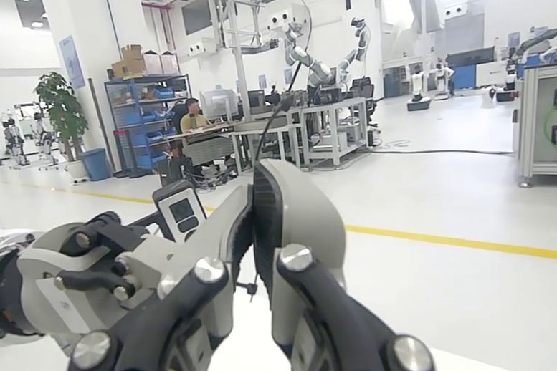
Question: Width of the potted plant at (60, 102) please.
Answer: My estimate is 50 centimetres.

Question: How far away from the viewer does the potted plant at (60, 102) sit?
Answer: About 457 centimetres.

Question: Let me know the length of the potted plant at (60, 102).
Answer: Somewhere around 114 centimetres.

